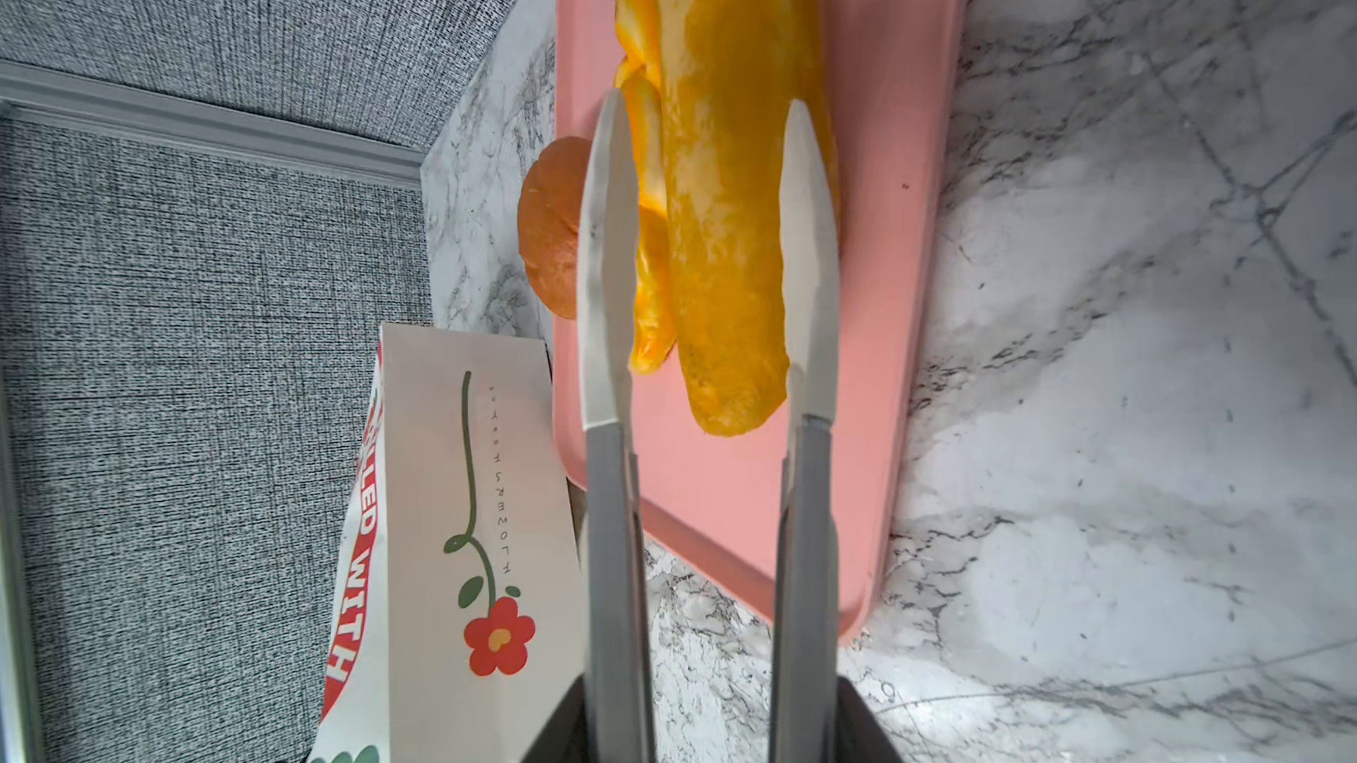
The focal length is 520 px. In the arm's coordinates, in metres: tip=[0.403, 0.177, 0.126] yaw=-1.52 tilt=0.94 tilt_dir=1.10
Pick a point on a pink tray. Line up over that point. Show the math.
Pink tray: at (892, 10)
Going straight down, the gripper lands at: (980, 564)
Gap right in the image ≈ -0.028 m
Gap up in the image ≈ 0.171 m
Image right, in the arm's axes = (cos(yaw), sin(yaw)) = (cos(-1.52), sin(-1.52)) = (0.051, -0.999)
Image up, in the arm's axes = (-sin(yaw), cos(yaw)) = (0.999, 0.051)
Move = gap right × image right + gap up × image up = -0.028 × (0.051, -0.999) + 0.171 × (0.999, 0.051) = (0.169, 0.037) m
Target = tip + move = (0.403, 0.177) + (0.169, 0.037) = (0.572, 0.214) m
Distance to move = √(0.169² + 0.037²) = 0.173 m
Lined up before moving (within 0.02 m)? 0.173 ≥ 0.02, so no
